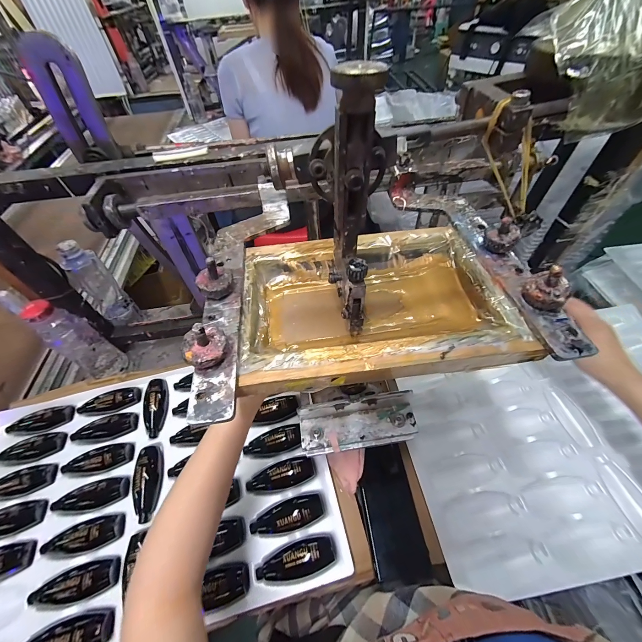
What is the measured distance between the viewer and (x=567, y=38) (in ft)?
0.588

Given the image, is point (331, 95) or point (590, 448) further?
point (331, 95)

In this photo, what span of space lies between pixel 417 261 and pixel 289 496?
1.219 ft

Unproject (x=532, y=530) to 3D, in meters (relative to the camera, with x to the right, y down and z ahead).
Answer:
(0.282, 0.278, 0.374)

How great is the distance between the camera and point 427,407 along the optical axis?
47.7 centimetres

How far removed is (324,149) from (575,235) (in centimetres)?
59.7

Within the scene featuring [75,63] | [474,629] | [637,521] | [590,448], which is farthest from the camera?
[590,448]

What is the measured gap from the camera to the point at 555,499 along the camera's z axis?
397 millimetres

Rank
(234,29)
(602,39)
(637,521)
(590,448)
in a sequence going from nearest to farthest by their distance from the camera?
(602,39), (637,521), (590,448), (234,29)

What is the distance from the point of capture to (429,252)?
301 mm

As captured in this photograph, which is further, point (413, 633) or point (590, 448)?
point (590, 448)

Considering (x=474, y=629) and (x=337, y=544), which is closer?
(x=474, y=629)

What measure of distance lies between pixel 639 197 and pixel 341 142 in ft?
5.425

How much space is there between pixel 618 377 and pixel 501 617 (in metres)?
0.321

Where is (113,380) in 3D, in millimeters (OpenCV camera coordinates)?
(-414, 119, 563)

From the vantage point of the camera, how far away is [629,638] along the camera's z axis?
0.579 meters

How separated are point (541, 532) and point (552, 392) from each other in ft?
0.734

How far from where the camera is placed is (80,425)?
1.639ft

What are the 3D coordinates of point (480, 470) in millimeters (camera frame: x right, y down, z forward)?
(237, 223, 419)

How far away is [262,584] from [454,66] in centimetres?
251.8

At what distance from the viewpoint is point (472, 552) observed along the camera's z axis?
362 mm

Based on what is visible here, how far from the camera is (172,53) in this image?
145.4cm

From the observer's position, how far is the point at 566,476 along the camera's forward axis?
41.4cm
